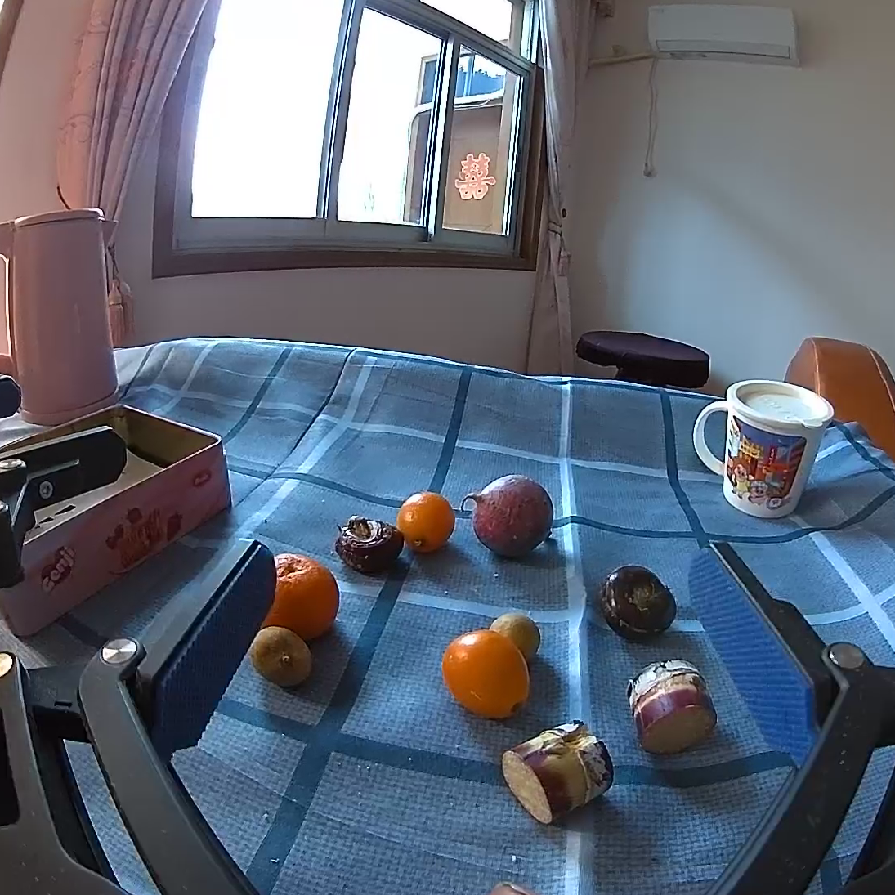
| depth reading for the purple-red round fruit at pixel (513, 509) | 11.5 in |
| Euclidean the pink jug at pixel (59, 333)–the blue checked cloth at pixel (359, 782) | 20.5 in |
| nearer item, the printed mug at pixel (776, 424) vs the pink jug at pixel (59, 333) | the printed mug |
| the blue checked cloth at pixel (359, 782) range from camera | 5.7 in |
